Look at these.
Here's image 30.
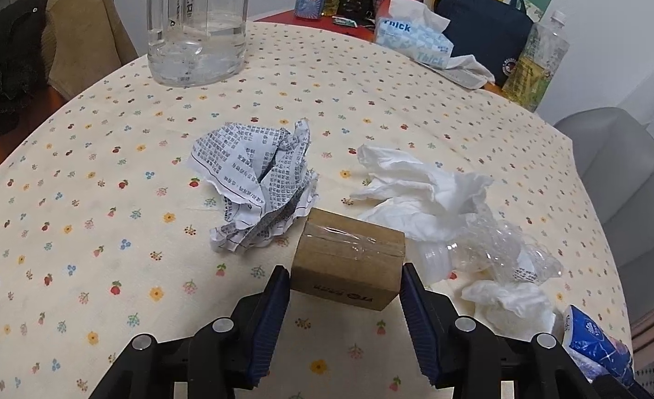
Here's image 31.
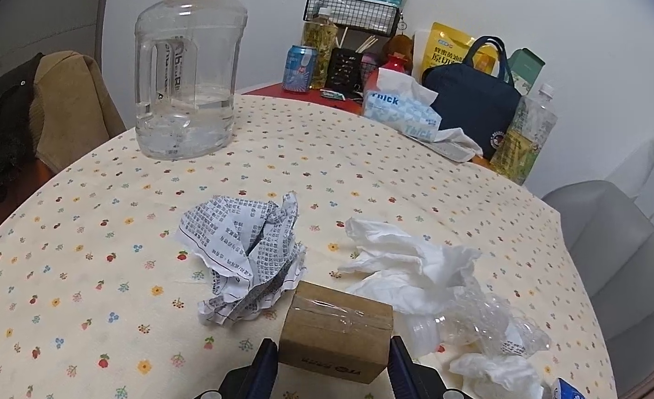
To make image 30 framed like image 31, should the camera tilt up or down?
Up
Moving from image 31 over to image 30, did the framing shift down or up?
Down
